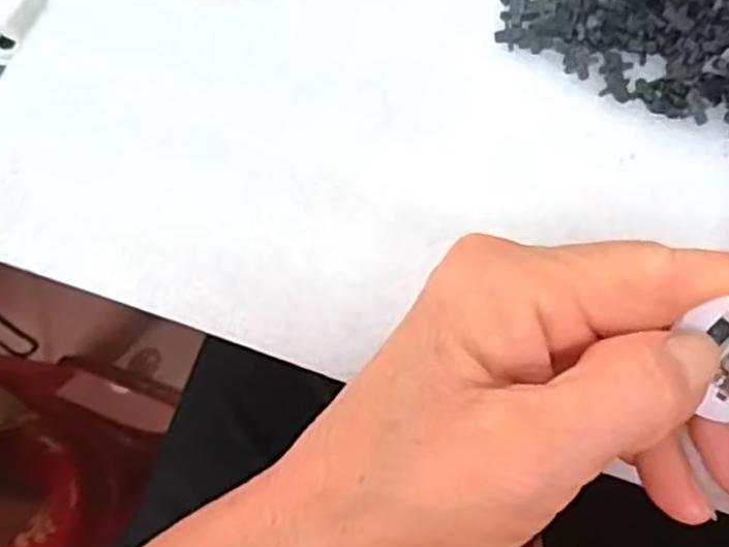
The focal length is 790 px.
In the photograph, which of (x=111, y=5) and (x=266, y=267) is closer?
(x=266, y=267)

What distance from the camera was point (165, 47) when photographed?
267mm

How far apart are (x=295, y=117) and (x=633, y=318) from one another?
130 millimetres

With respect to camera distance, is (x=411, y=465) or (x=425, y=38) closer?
(x=411, y=465)

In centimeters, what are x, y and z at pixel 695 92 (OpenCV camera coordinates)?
(10.4, -5.7, 23.4)

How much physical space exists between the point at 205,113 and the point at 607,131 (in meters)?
0.126

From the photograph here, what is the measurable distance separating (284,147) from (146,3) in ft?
0.231

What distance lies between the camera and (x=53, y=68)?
0.269 metres

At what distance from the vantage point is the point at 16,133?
264 millimetres

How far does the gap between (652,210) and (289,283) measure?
0.367ft

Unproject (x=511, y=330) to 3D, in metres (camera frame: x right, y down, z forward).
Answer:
(0.031, 0.012, 0.165)

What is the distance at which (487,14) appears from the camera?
25.4 cm

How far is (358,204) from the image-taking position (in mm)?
244

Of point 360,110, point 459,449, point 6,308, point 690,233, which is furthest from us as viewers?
point 6,308

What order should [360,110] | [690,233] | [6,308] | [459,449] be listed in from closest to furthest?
1. [459,449]
2. [690,233]
3. [360,110]
4. [6,308]

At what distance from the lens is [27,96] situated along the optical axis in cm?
26.8

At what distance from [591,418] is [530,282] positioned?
0.032 metres

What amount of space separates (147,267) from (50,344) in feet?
3.121

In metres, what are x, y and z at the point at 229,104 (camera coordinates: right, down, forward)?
(-0.041, -0.053, 0.258)

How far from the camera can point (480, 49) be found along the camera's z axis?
9.88 inches

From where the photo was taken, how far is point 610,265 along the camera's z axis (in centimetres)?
17.1

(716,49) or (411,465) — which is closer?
(411,465)

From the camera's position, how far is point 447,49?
0.833ft
